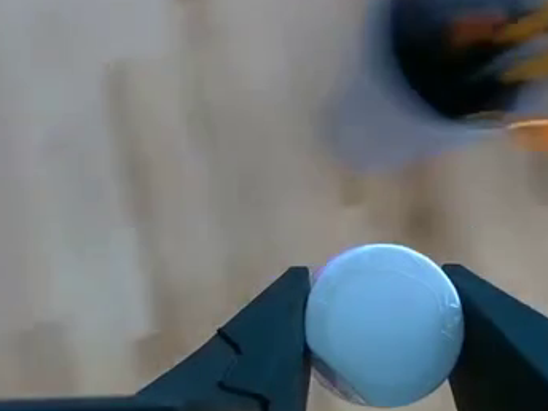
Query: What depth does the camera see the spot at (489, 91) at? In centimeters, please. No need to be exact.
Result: 21 centimetres
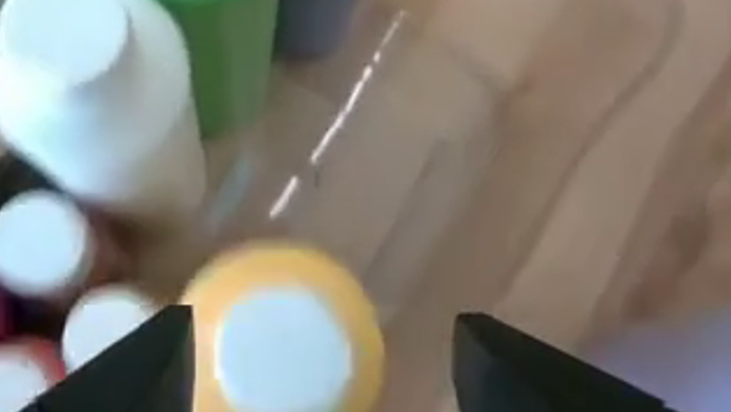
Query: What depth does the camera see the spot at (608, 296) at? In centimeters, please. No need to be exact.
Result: 33 centimetres
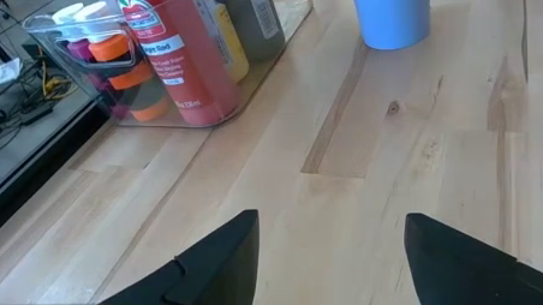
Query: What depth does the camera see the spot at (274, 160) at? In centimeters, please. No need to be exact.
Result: 27 centimetres
